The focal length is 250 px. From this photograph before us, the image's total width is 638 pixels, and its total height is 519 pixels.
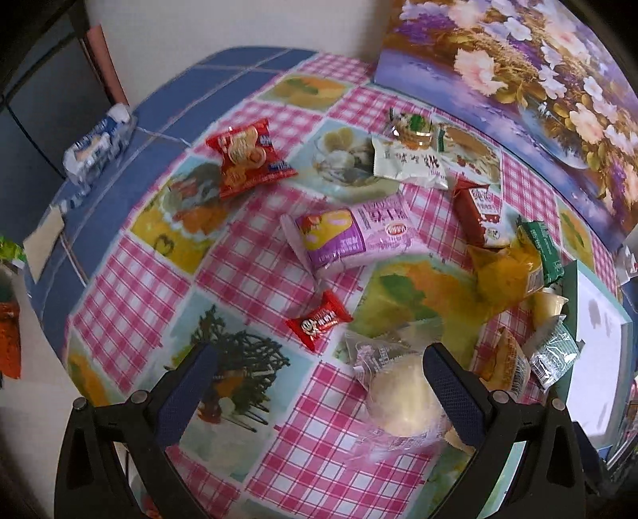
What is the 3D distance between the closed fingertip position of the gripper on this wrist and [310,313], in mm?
38

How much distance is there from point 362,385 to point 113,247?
28.5 centimetres

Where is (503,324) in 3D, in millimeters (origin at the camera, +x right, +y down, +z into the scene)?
(173, 47, 177)

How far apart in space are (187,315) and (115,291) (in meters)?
0.097

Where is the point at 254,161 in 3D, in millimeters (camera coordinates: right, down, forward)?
(-57, -101, 198)

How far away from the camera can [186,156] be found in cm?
24.3

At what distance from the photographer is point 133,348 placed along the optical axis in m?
0.165

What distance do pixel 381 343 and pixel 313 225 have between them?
0.094 meters

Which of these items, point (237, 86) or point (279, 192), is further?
point (237, 86)

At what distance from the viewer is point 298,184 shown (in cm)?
22.3

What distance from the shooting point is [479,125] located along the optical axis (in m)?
0.267

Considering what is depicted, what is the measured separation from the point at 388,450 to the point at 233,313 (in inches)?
6.29

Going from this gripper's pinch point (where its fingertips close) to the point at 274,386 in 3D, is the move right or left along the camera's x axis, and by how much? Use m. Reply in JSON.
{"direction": "left", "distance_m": 0.031}

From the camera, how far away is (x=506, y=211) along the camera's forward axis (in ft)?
0.722

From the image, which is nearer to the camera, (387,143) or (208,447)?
(208,447)

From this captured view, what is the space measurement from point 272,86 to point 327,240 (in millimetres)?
313

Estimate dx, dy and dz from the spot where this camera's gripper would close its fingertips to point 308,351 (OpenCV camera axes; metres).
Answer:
(-0.007, 0.021, 0.041)

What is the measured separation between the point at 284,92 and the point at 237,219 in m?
0.234

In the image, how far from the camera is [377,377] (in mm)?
143

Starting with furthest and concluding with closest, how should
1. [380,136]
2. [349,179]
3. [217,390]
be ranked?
[380,136]
[349,179]
[217,390]

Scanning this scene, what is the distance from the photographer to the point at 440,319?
0.590 ft

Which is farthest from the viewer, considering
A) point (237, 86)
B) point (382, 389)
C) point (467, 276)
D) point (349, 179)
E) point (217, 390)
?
point (237, 86)

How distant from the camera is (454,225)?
211 mm

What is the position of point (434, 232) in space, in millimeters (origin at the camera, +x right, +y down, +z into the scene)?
(108, -39, 208)

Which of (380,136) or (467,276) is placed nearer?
(467,276)

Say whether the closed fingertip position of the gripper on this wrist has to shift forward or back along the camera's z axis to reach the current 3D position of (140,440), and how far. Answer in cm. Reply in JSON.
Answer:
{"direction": "back", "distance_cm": 8.8}

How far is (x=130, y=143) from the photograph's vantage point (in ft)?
0.864
